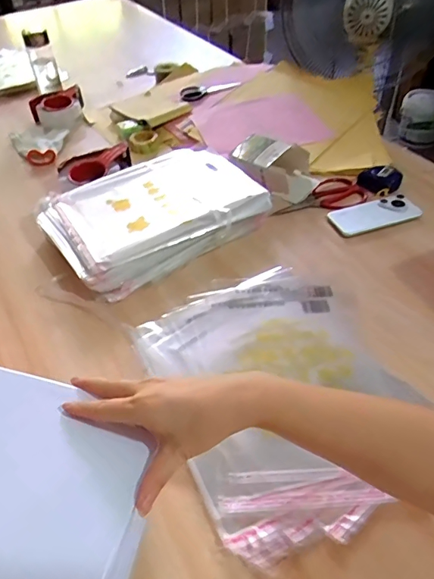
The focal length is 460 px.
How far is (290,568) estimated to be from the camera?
0.45 m

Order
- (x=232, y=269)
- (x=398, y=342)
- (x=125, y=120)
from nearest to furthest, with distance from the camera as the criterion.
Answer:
(x=398, y=342), (x=232, y=269), (x=125, y=120)

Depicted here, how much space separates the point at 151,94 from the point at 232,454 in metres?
1.11

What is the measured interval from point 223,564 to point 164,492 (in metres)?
0.10

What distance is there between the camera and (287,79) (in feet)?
4.41

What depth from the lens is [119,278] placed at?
2.359 feet

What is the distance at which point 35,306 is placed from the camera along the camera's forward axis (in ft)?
2.37

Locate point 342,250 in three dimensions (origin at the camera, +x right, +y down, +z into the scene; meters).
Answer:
(0.219, -0.067, 0.811)

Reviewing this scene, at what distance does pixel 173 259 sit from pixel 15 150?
0.63m

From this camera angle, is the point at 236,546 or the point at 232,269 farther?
the point at 232,269

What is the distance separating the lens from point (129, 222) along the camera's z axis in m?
0.80

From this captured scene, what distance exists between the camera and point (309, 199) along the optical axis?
35.67 inches

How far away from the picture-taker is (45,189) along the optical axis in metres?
0.99

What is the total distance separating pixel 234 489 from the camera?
0.50 meters

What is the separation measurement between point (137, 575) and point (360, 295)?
495 millimetres

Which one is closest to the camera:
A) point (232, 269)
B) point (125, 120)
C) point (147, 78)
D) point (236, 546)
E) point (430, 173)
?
point (236, 546)

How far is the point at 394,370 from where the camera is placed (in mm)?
639

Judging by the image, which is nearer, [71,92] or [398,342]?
[398,342]

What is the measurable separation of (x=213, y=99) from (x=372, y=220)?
68.4 centimetres

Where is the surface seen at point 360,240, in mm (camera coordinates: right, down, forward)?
(250, -85, 818)

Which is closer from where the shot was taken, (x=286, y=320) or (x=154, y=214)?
(x=286, y=320)

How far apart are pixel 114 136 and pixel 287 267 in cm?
66.6

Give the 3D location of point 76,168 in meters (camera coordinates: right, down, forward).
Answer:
(-0.294, -0.251, 0.953)
